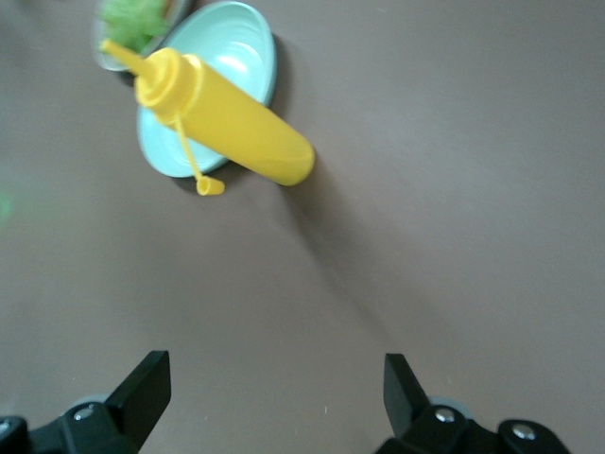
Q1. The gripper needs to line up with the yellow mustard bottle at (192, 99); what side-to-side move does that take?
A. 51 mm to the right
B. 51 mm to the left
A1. B.

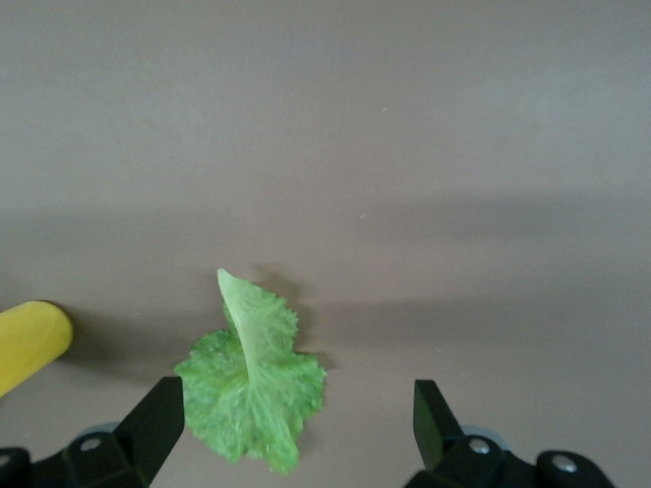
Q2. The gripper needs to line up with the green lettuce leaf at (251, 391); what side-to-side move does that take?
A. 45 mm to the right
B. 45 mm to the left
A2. B.

